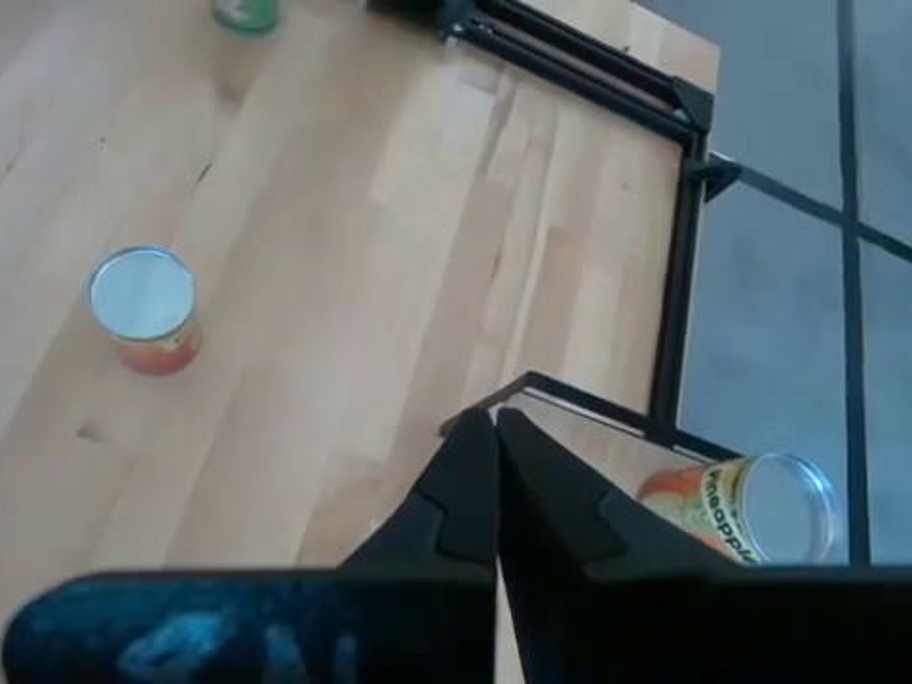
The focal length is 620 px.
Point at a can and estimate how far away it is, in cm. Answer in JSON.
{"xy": [143, 284], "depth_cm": 42.0}
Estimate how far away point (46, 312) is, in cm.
48.4
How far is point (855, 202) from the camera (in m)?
2.12
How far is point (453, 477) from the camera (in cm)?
7.8
